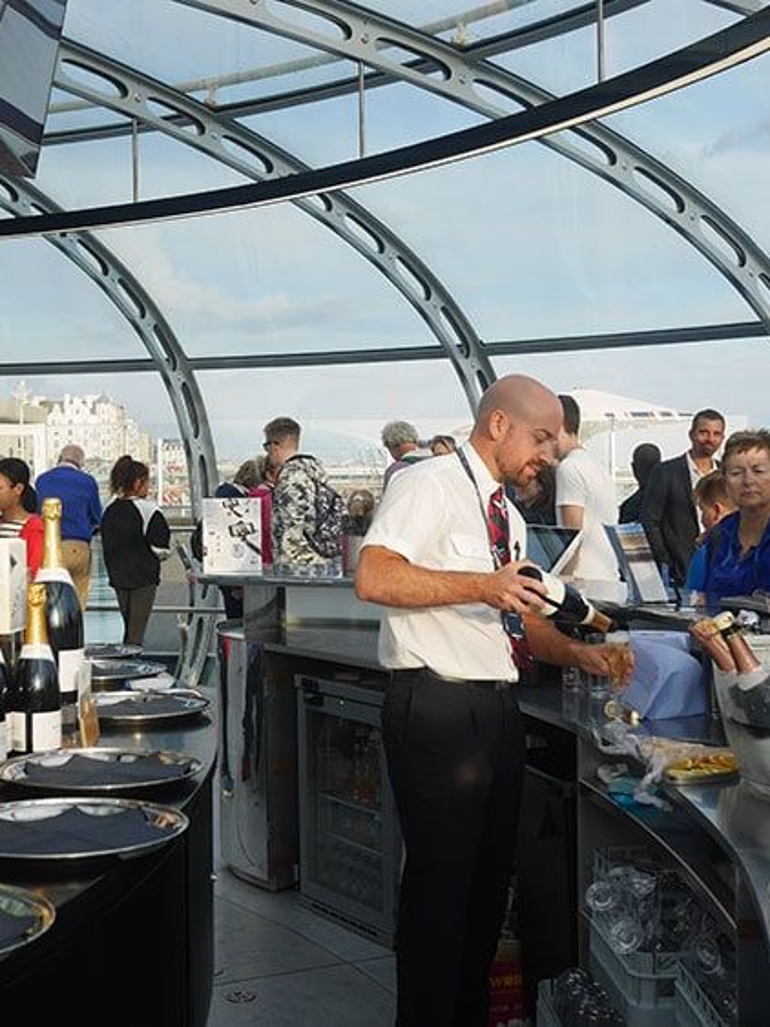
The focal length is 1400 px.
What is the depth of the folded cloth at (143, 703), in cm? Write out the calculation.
Opposite edges: (95, 705), (205, 702)
Actual span ~ 24.0 cm
Apparent span = sqrt((205 - 95)**2 + (705 - 702)**2) = 110 px
Depth = focal length * actual span / apparent span = 1400 * 24.0 / 110 = 305.5 cm
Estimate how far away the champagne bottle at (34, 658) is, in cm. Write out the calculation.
Opposite edges: (36, 582), (35, 753)
Actual span ~ 31.2 cm
Apparent span = sqrt((36 - 35)**2 + (753 - 582)**2) = 171 px
Depth = focal length * actual span / apparent span = 1400 * 31.2 / 171 = 255.4 cm
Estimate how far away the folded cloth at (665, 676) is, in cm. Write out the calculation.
Opposite edges: (665, 631), (665, 720)
Actual span ~ 22.1 cm
Apparent span = 720 - 631 = 89 px
Depth = focal length * actual span / apparent span = 1400 * 22.1 / 89 = 347.6 cm
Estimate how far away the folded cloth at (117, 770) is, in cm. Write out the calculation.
Opposite edges: (20, 768), (193, 770)
Actual span ~ 29.0 cm
Apparent span = sqrt((193 - 20)**2 + (770 - 768)**2) = 173 px
Depth = focal length * actual span / apparent span = 1400 * 29.0 / 173 = 234.7 cm
